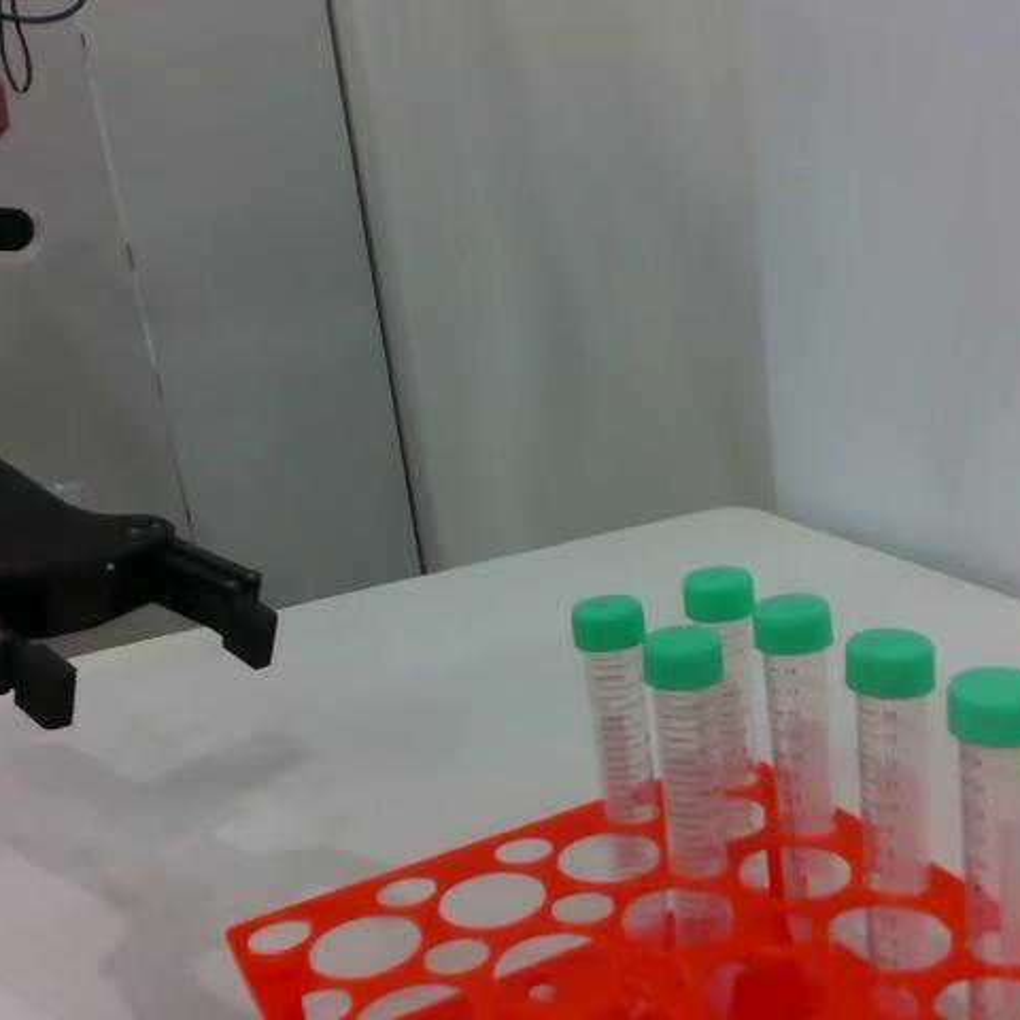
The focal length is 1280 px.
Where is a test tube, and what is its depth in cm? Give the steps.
Pixel: (721, 593)
Endpoints: (718, 568), (725, 833)
Size in pixels = sqrt((725 - 718)**2 + (833 - 568)**2) = 265 px
True size ~ 7.6 cm
Depth = focal length * true size / size in pixels = 1280 * 7.6 / 265 = 36.7 cm
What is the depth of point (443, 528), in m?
1.856
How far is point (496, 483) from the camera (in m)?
1.632
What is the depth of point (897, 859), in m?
0.331
